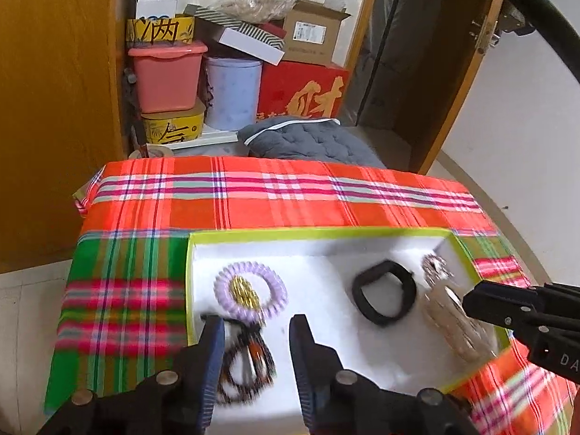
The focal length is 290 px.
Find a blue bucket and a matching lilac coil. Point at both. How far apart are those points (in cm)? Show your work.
Blue bucket: pixel (232, 77), depth ≈ 78.6 cm
Matching lilac coil: pixel (279, 295), depth ≈ 22.2 cm
Difference in the image plane ≈ 58.3 cm
Depth difference = 78.6 - 22.2 = 56.4 cm
Straight-line distance = √(difference in the image plane² + depth difference²) = √(58.3² + 56.4²) = 81.1 cm
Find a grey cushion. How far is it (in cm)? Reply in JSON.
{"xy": [289, 138], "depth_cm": 82.8}
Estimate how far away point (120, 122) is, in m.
0.54
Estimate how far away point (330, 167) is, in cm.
36.2
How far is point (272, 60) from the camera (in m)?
0.78
